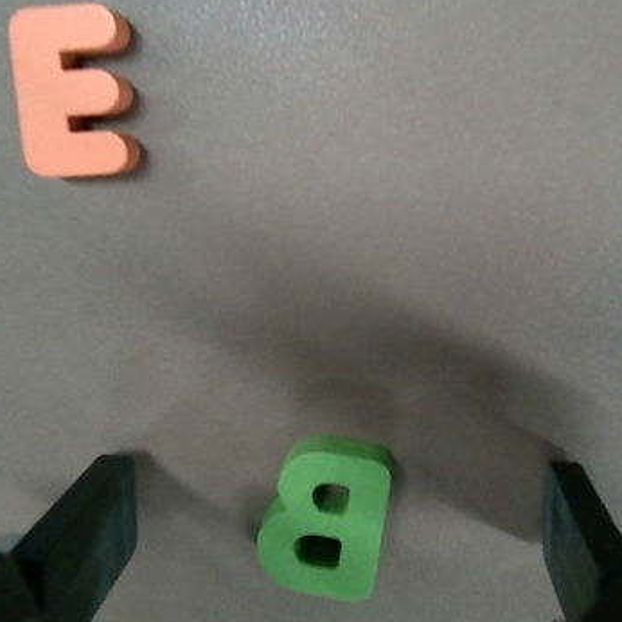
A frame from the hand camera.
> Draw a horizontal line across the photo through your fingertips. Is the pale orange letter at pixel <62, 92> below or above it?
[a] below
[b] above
b
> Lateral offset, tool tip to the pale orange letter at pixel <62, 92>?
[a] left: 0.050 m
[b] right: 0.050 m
a
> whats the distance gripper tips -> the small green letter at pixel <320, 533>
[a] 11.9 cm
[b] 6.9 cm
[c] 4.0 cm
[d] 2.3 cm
d
